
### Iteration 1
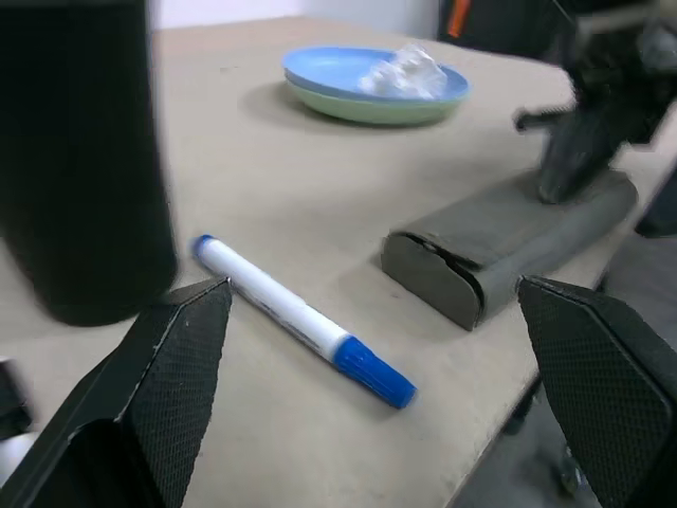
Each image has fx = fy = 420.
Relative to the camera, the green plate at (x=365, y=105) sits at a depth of 34.0 centimetres.

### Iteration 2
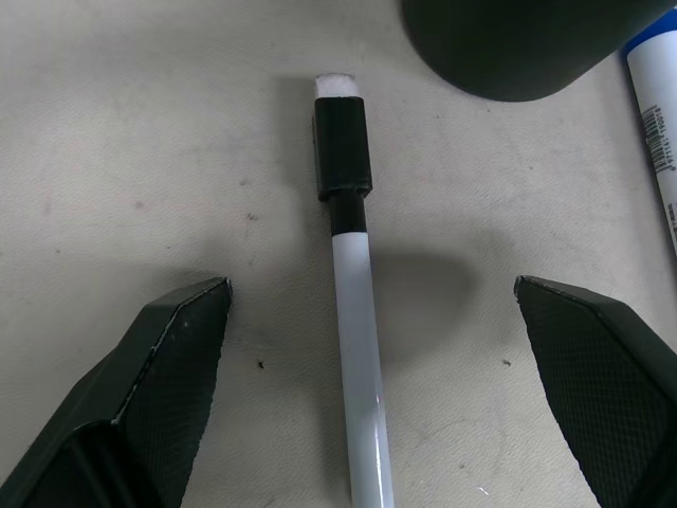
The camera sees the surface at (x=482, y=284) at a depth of 10.9 centimetres.

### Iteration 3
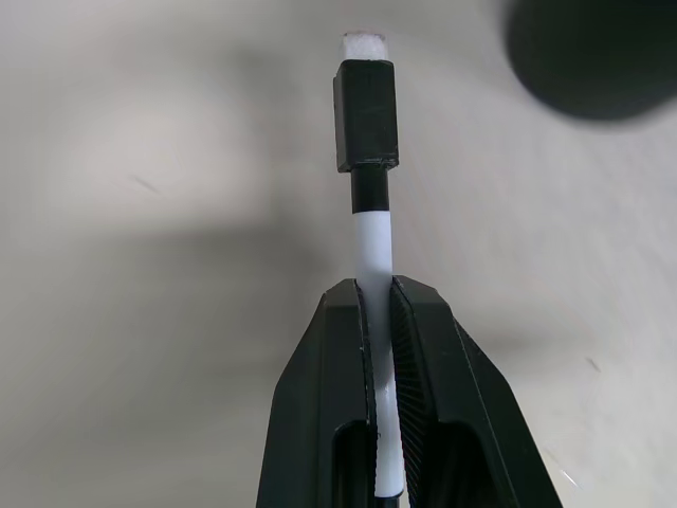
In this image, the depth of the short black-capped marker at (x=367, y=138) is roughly 9.2 centimetres.
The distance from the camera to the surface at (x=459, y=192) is 12.5 centimetres.
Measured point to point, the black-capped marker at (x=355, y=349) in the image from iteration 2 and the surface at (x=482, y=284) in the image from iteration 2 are 3.9 centimetres apart.

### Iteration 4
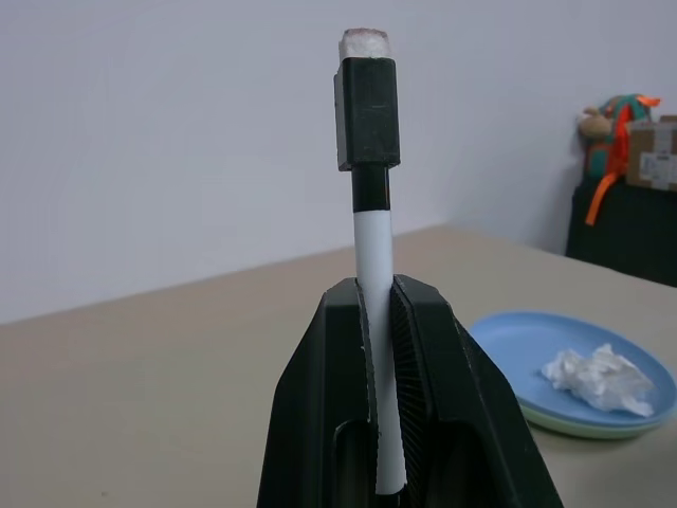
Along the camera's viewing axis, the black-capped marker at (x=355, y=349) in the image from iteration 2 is 9.2 centimetres out.

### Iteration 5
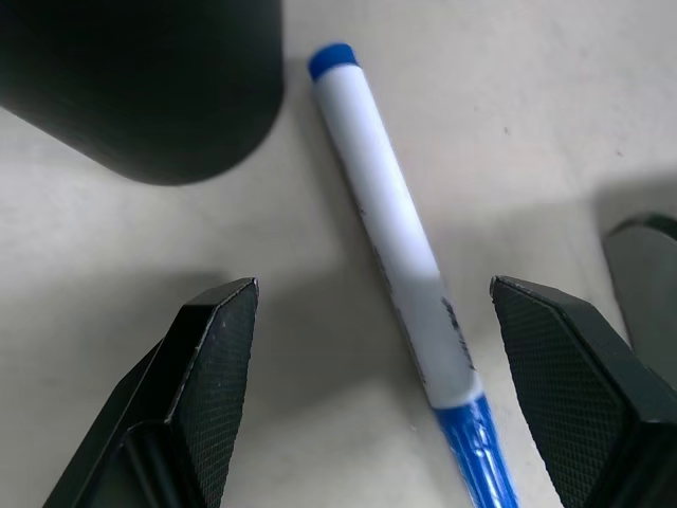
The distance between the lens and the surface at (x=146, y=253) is 10.6 centimetres.

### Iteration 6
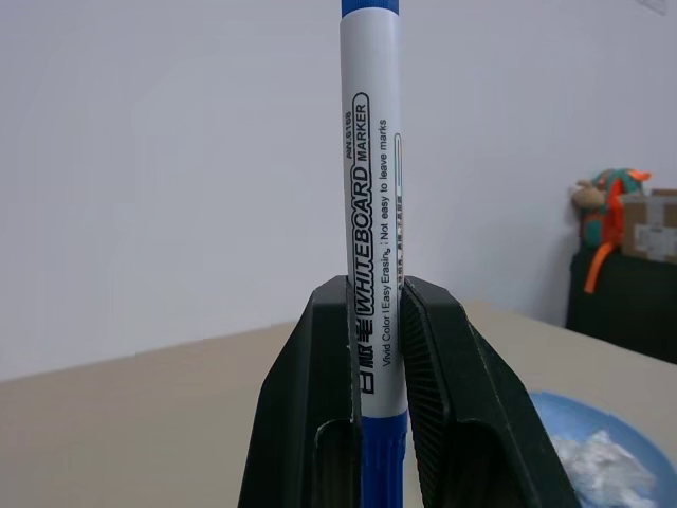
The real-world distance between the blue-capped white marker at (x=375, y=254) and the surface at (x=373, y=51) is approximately 4.0 centimetres.
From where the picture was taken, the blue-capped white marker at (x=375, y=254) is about 8.7 centimetres away.
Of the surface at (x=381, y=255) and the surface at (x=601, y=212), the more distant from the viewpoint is the surface at (x=601, y=212).
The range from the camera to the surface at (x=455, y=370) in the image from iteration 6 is 6.4 centimetres.
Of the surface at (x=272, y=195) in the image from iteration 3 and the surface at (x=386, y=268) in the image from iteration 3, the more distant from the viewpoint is the surface at (x=272, y=195) in the image from iteration 3.
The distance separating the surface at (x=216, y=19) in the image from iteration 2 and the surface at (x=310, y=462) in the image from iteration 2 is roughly 11.9 centimetres.
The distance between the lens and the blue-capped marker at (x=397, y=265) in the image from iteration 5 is 10.3 centimetres.
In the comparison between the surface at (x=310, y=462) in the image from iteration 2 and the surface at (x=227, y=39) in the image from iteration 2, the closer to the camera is the surface at (x=310, y=462) in the image from iteration 2.
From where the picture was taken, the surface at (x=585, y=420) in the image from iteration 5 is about 6.6 centimetres away.
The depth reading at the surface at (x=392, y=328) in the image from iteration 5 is 10.9 centimetres.
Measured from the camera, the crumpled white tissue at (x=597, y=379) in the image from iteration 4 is 36.7 centimetres away.
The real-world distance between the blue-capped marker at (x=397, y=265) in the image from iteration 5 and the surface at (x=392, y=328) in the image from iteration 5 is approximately 1.8 centimetres.
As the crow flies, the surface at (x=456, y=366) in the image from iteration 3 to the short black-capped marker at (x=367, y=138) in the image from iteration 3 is 5.2 centimetres.
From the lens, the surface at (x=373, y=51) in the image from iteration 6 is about 8.1 centimetres away.
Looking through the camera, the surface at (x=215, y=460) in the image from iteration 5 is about 7.2 centimetres away.
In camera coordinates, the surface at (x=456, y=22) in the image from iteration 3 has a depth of 13.1 centimetres.
